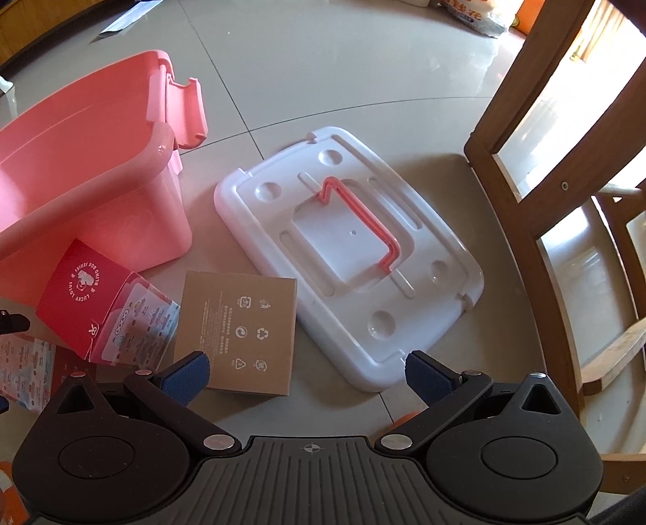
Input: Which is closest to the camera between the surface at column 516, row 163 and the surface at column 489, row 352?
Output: surface at column 489, row 352
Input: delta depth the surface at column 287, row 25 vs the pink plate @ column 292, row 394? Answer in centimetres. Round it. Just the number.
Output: Can't see any pink plate
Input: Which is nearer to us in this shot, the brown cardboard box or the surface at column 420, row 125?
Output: brown cardboard box
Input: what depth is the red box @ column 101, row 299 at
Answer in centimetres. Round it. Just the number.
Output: 17
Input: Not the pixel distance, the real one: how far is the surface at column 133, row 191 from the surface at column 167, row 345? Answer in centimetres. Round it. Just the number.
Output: 16
